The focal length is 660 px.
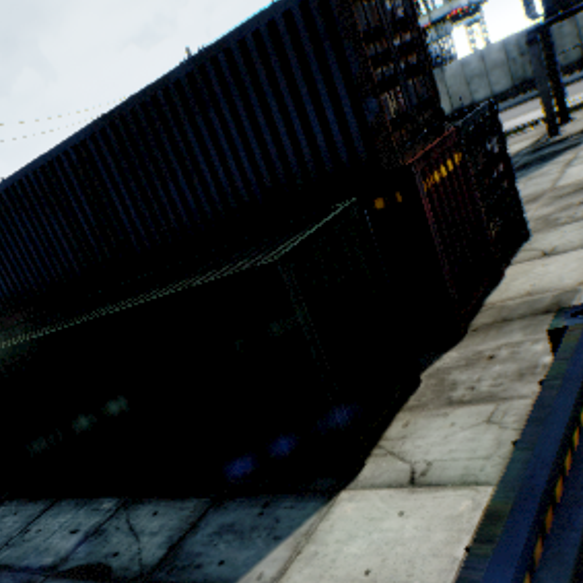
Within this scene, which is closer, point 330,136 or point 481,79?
point 330,136

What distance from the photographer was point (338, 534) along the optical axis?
24.4 ft

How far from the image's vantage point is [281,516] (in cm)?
825

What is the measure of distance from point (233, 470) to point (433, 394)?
3161 mm

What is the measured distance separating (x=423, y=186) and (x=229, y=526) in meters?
6.27

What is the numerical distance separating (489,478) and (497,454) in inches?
20.4

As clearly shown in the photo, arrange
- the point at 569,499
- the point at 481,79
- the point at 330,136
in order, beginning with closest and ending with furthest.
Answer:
the point at 569,499 → the point at 330,136 → the point at 481,79

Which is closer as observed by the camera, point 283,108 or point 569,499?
point 569,499

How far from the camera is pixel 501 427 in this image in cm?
861

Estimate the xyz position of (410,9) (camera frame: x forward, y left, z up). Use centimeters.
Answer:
(1320, -186, 461)

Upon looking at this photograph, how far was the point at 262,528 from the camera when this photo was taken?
811cm

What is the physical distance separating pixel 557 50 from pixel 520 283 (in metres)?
36.0

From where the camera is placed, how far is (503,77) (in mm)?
47043

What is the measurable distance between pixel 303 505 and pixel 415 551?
193 cm

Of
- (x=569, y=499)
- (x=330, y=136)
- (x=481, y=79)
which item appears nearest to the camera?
(x=569, y=499)

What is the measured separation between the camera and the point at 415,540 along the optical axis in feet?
22.6

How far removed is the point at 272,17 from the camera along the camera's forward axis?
11.6 metres

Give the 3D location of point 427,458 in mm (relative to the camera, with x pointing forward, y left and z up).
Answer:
(8466, -1675, -2146)

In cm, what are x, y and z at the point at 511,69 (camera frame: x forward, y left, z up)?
(4673, -1261, 1255)

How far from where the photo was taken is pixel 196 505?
9.33 meters

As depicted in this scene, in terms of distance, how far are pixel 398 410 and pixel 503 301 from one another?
3.86 m

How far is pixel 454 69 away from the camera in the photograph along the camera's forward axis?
4804 centimetres
